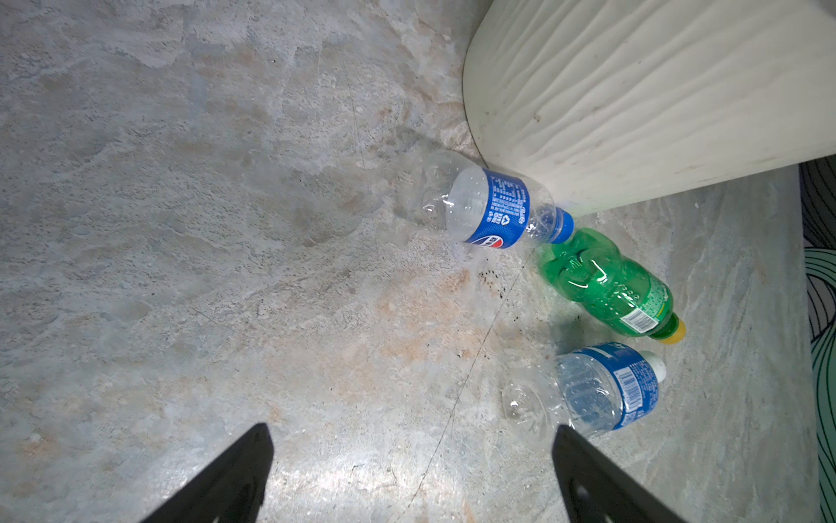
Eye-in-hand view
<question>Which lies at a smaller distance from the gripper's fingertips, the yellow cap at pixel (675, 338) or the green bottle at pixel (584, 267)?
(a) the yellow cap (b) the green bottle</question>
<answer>(b)</answer>
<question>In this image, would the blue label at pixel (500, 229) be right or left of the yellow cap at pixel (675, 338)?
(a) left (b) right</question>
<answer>(a)</answer>
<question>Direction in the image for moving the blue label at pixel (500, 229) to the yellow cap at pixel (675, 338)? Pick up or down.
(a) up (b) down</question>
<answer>(b)</answer>
